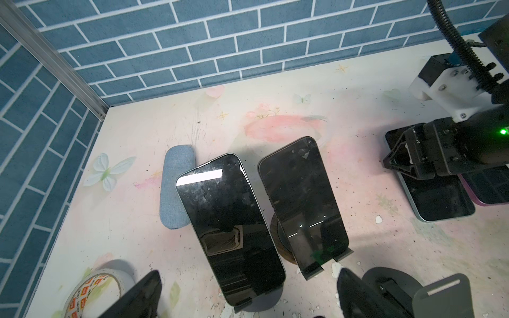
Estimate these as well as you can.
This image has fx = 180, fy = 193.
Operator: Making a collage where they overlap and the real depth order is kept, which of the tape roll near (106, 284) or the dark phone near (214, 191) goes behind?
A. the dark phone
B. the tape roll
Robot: B
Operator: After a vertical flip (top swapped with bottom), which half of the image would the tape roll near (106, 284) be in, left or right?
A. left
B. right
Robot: A
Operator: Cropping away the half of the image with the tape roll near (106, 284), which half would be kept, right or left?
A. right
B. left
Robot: A
